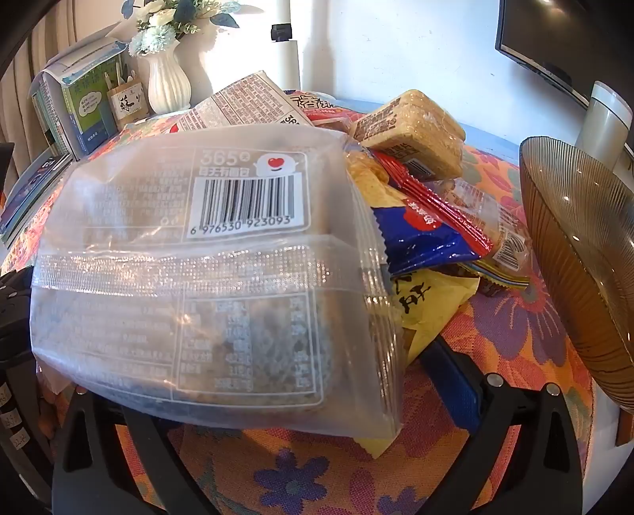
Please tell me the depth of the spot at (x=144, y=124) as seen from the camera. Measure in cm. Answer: Looks like 34.3 centimetres.
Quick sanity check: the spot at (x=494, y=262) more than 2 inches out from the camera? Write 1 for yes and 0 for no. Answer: 1
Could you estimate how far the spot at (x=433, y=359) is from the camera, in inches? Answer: The spot at (x=433, y=359) sits about 3.4 inches away.
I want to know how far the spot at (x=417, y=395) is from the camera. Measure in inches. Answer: Approximately 3.6 inches.
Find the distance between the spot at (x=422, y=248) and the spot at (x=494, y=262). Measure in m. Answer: About 0.059 metres, straight-line.
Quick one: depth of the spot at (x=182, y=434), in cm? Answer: 7.7 centimetres from the camera.
